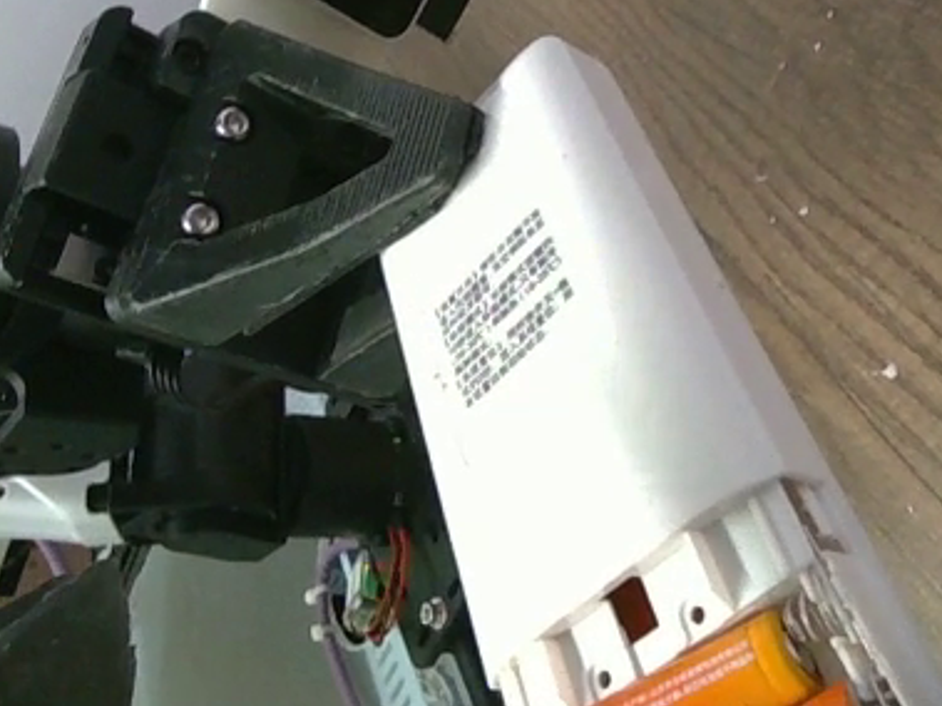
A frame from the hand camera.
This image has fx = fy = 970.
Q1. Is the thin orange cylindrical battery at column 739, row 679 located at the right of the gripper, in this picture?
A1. yes

